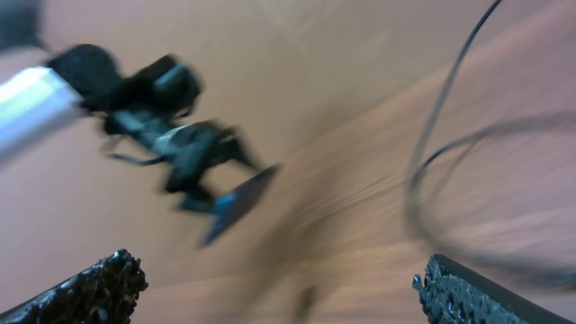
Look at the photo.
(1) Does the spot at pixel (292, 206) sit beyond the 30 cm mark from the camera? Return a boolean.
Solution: true
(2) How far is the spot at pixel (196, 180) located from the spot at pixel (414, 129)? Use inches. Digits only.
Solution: 13.1
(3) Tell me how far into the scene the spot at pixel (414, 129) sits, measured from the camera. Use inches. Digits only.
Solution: 17.8
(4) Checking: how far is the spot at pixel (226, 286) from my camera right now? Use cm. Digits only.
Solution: 52.1
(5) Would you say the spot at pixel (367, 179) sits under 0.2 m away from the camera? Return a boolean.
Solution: false
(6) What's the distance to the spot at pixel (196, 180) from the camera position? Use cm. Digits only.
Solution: 39.3
